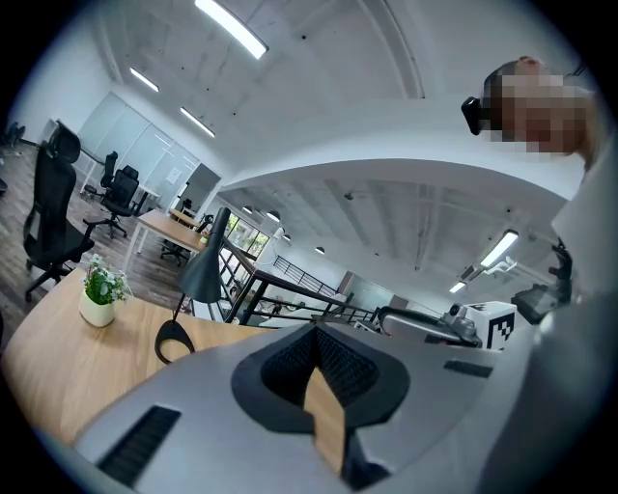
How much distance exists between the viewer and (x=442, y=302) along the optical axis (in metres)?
4.230

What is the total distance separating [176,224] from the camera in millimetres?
1751

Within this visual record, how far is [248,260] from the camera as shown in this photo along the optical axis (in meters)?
1.384

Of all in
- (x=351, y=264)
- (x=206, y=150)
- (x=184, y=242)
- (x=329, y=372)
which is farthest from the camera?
(x=351, y=264)

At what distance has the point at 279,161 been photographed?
7.031 feet

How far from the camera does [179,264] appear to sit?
7.189 ft

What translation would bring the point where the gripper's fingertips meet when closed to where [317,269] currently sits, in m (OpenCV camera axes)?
(0.336, 1.032, 7.240)

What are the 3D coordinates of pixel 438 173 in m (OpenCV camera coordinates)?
(0.810, -0.476, 0.684)

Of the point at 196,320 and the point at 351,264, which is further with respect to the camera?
the point at 351,264

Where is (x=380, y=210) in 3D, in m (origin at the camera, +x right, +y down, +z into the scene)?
(1.753, -0.938, 3.372)

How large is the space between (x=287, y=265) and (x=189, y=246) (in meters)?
6.261

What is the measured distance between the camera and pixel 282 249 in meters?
7.897

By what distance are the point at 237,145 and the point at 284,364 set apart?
5.628m

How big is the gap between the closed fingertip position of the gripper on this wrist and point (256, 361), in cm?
6.4

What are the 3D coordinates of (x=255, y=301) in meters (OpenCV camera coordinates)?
(-0.517, 0.501, 1.282)

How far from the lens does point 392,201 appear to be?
287.1 centimetres

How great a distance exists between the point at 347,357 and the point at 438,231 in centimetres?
393.6

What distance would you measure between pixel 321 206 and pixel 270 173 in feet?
9.694

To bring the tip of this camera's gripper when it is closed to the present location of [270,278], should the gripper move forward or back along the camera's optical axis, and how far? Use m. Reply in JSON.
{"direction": "forward", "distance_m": 1.191}

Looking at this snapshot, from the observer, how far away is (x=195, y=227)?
9.419 feet

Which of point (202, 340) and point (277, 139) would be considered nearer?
point (202, 340)

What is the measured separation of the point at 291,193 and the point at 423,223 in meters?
4.038

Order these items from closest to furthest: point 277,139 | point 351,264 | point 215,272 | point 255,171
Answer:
1. point 215,272
2. point 255,171
3. point 277,139
4. point 351,264

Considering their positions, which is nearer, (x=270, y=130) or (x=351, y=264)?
(x=270, y=130)

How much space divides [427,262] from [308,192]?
4.598 meters

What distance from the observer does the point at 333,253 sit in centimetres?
659.0

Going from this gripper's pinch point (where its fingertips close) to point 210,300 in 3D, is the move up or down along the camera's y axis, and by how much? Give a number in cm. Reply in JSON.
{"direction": "down", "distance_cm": 9.1}
